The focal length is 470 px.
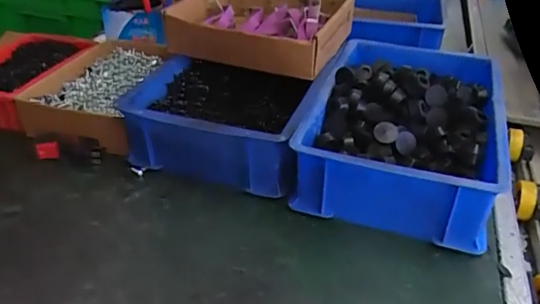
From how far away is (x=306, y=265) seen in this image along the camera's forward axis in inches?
17.31

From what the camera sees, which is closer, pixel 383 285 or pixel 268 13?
pixel 383 285

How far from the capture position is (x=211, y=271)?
426mm

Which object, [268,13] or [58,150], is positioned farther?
[268,13]

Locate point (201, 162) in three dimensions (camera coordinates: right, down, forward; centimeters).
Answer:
(-7.5, 1.1, 51.1)

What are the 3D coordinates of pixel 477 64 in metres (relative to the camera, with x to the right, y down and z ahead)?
(0.273, -0.115, 0.618)

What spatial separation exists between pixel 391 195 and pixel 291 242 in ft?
0.350

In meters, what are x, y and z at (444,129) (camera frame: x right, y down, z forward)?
(0.190, -0.024, 0.513)

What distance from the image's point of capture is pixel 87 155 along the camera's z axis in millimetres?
565

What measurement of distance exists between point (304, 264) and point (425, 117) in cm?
21.8

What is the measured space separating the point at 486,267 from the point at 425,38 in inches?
17.01

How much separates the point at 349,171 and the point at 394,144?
7.9 centimetres

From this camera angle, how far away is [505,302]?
0.404 meters

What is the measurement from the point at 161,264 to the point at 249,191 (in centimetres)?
12.2

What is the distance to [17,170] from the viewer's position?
0.536 meters

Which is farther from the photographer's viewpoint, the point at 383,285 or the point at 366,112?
the point at 366,112

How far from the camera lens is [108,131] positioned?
21.98 inches

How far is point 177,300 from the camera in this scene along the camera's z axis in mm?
397

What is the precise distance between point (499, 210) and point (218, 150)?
302 mm

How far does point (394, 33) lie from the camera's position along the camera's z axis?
0.758 meters

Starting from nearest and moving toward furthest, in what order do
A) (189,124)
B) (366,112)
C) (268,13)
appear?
(189,124) → (366,112) → (268,13)

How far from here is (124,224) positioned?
0.479 m

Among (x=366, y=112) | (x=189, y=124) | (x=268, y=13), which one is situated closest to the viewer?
(x=189, y=124)
